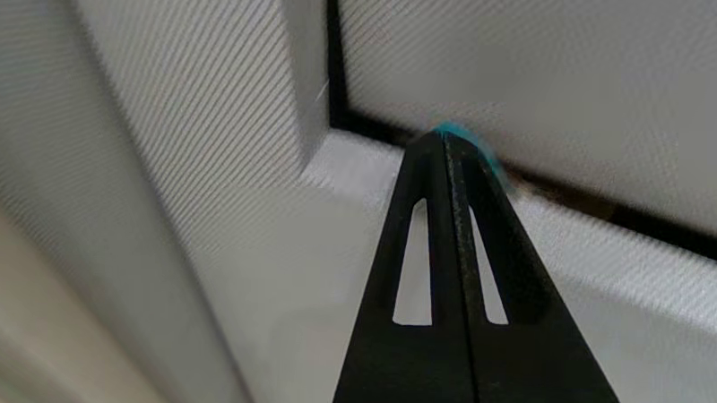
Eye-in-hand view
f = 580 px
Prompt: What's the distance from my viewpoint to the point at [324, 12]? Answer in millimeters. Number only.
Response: 118

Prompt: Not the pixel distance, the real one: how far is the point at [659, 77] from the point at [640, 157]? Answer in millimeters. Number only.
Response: 21

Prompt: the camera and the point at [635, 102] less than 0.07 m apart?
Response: no

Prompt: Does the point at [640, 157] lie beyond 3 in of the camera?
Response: yes

